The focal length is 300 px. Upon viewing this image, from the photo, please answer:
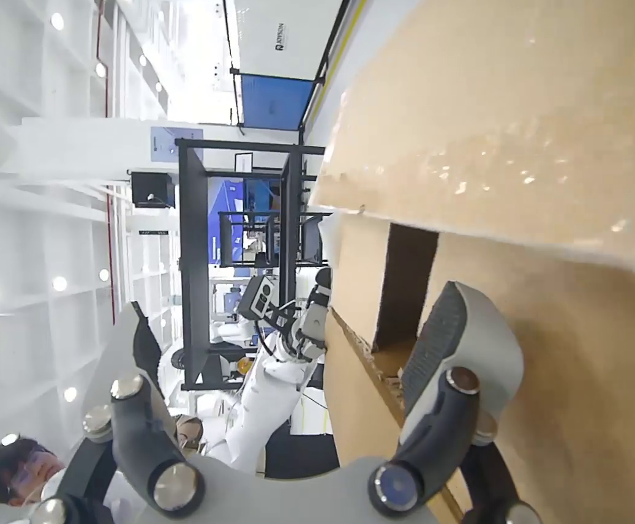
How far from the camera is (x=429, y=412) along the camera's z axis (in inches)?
2.74

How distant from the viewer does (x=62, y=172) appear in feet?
10.031

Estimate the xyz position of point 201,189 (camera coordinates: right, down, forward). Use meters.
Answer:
(-0.412, -0.251, 1.019)

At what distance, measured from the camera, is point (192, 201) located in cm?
90.6

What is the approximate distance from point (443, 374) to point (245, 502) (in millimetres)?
53

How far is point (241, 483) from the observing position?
0.060m

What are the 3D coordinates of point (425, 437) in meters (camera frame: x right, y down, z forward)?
(0.023, 0.039, 0.064)

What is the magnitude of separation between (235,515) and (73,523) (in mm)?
36

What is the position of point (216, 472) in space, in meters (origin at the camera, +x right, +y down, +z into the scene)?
(-0.022, 0.046, 0.061)

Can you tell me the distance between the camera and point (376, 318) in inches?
9.36

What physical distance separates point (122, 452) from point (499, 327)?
0.097 metres

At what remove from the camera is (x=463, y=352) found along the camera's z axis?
0.252 feet

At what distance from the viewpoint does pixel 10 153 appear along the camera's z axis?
2928mm

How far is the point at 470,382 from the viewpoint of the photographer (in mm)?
71

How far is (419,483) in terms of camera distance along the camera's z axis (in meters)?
0.059

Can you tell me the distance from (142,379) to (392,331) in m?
0.202

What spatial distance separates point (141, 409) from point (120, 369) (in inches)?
0.76
